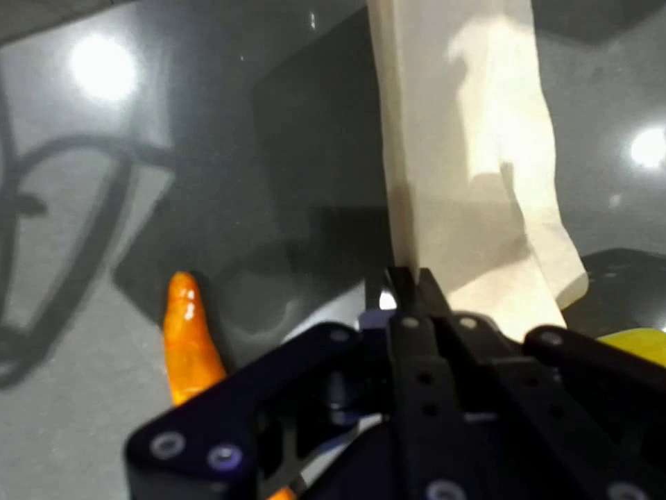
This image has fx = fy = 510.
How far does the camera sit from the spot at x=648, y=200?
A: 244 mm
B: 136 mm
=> A
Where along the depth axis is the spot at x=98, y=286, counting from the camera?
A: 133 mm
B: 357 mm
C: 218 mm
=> C
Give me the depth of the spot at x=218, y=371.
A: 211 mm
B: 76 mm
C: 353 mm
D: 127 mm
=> A
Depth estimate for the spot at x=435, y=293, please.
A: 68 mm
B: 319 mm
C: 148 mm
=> C
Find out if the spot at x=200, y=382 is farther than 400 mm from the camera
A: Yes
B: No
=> B
